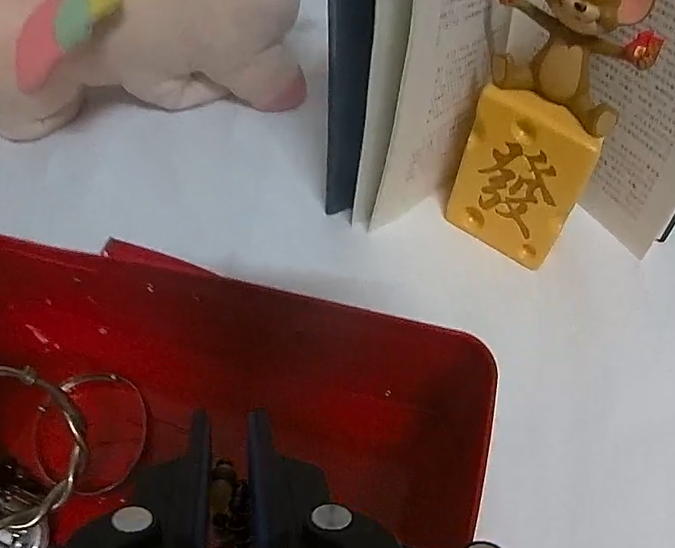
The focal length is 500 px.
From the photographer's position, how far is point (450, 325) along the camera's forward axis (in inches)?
9.59

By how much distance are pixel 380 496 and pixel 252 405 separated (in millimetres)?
69

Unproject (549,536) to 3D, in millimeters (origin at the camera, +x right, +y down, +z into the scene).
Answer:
(98, 108, 178)

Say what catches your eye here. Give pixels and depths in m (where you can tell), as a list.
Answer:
- dark beaded necklace (225, 477)
- pink plush unicorn (132, 22): 0.263 m
- open book (470, 30): 0.202 m
- yellow block (519, 183): 0.240 m
- red tray (390, 336): 0.169 m

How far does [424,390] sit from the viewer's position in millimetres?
191

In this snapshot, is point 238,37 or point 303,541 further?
point 238,37

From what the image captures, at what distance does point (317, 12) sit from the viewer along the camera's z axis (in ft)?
1.491

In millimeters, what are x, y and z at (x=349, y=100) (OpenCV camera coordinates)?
(8, -78, 215)

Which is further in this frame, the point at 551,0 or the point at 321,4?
the point at 321,4

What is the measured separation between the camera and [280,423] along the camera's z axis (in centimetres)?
20.7

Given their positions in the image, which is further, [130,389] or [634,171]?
[634,171]

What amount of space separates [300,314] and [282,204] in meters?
0.130

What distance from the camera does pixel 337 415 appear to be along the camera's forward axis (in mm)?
209

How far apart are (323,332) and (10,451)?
0.525 feet

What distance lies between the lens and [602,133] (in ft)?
0.672

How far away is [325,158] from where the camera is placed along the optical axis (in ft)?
1.031

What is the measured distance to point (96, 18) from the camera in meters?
0.241

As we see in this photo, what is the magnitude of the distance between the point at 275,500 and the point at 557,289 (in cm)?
22.4
